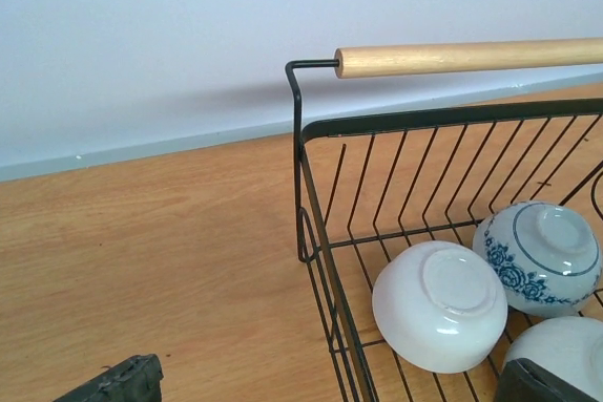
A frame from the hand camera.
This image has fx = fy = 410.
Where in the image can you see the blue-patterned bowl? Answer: 540,254
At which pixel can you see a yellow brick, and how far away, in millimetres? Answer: I don't see the yellow brick anywhere in the frame.
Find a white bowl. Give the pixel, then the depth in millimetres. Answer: 448,304, 309 millimeters
